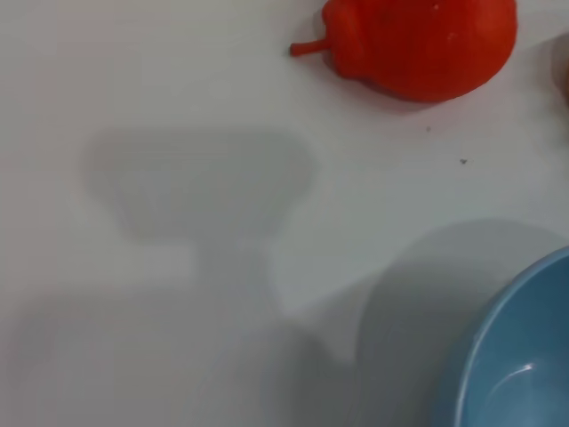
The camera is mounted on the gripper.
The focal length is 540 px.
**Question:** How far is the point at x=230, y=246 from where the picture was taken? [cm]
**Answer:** 24.1 centimetres or so.

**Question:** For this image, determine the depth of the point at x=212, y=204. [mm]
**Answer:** The camera is 246 millimetres from the point at x=212, y=204.

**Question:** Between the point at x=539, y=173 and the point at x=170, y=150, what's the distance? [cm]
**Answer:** Just about 18.4 centimetres.

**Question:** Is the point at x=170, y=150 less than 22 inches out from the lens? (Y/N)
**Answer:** Y

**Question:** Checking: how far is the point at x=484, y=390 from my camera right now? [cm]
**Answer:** It's 22.4 centimetres away.

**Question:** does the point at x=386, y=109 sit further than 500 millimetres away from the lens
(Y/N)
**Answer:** N

